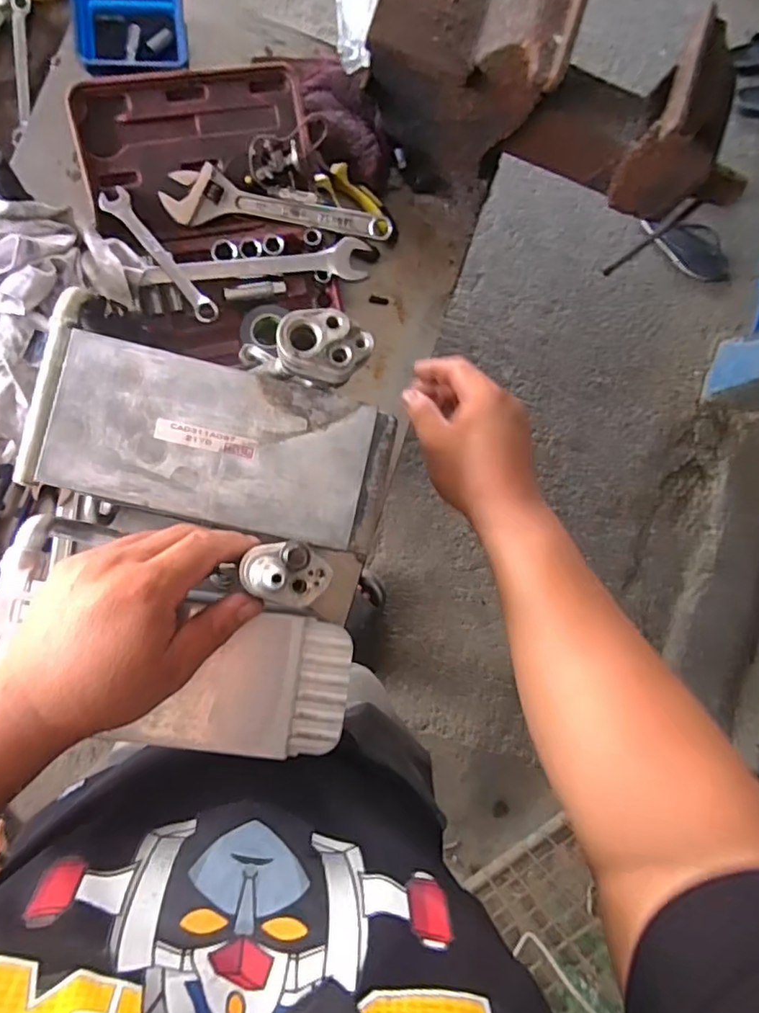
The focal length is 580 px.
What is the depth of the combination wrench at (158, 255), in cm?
59.0
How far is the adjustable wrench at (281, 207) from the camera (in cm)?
61.6
